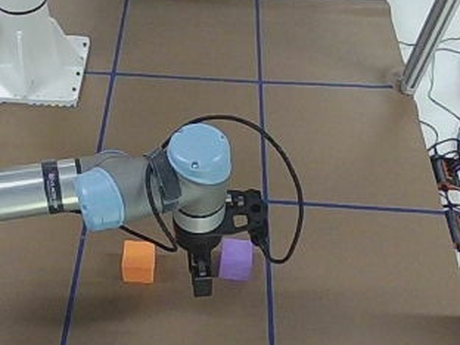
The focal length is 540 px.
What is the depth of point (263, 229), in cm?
76.9
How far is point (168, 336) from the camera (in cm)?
104.6
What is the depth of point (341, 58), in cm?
151.5
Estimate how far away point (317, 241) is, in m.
1.174
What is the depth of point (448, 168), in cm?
137.3
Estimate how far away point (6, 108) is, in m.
1.398
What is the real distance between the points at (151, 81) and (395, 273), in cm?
77.3
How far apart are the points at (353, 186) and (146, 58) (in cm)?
65.8
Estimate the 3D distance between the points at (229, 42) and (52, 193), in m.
0.985
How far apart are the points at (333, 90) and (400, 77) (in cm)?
17.4
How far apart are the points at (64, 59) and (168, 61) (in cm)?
28.5
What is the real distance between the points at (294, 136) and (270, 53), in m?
0.308
